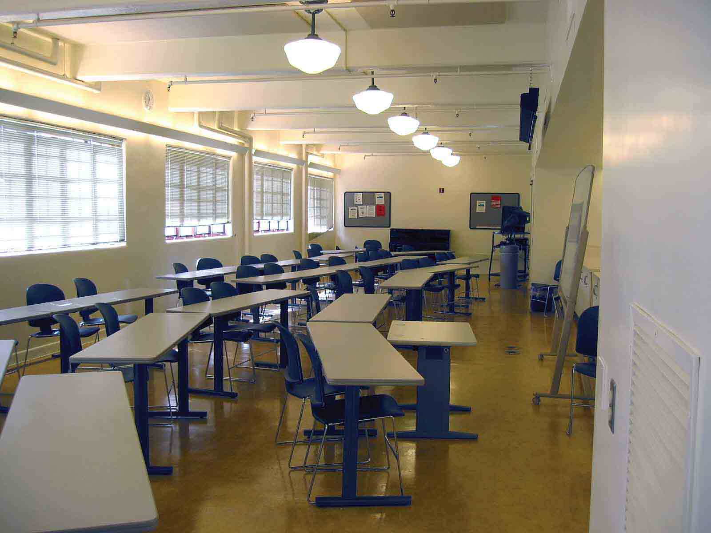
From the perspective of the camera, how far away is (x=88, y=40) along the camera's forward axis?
23.4ft

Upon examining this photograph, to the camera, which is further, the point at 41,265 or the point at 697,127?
the point at 41,265

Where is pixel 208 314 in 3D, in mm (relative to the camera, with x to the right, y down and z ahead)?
(-1223, 400, 5246)

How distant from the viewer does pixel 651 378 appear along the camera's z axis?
138cm

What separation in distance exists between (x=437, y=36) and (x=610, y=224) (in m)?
5.13

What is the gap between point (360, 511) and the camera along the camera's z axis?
3.48m

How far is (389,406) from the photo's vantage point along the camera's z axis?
379cm

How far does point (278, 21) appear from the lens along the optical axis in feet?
21.4

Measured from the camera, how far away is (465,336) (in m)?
4.52

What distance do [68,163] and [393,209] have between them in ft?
36.5

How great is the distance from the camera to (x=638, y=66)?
1561mm

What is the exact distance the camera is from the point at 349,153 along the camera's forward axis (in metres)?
16.8

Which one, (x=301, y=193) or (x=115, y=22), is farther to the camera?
(x=301, y=193)

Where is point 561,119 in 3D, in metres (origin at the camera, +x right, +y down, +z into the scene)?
(2.03, -1.45, 6.21)

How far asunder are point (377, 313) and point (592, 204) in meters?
6.35

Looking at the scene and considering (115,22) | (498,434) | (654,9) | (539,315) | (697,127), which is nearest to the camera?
(697,127)

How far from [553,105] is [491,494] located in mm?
3645

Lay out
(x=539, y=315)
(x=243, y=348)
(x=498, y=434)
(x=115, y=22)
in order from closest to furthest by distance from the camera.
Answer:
(x=498, y=434)
(x=115, y=22)
(x=243, y=348)
(x=539, y=315)

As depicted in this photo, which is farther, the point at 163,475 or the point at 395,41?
the point at 395,41

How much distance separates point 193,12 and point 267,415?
3.27m

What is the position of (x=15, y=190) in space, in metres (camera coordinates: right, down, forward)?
(-3.58, -0.80, 6.66)

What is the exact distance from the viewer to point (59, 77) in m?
7.01

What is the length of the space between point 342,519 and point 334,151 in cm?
1376
